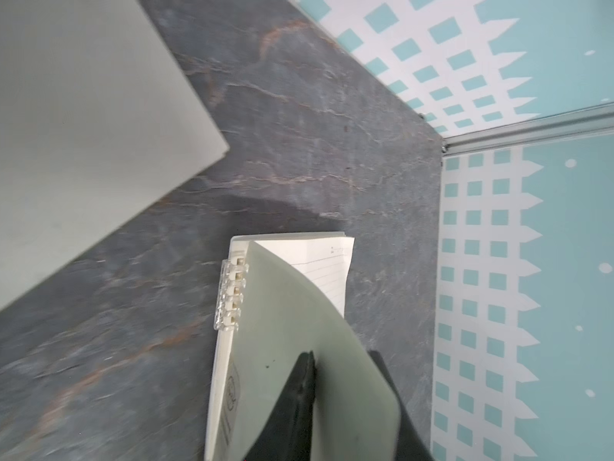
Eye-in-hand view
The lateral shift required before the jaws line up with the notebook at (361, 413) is 0.7 cm right.
